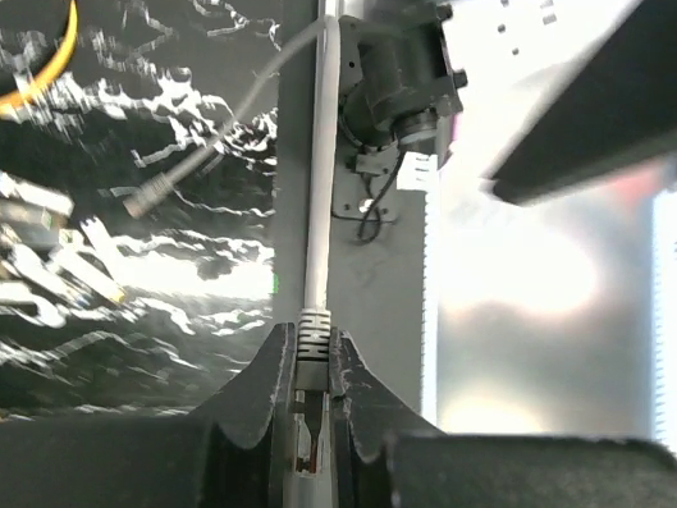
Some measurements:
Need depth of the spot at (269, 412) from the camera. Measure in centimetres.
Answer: 8.2
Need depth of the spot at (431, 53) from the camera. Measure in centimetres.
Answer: 36.1
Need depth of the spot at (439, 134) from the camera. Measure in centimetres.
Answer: 53.3
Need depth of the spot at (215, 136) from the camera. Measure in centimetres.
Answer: 44.0
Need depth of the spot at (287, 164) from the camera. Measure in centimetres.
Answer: 47.5
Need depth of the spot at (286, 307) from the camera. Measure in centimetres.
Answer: 46.1
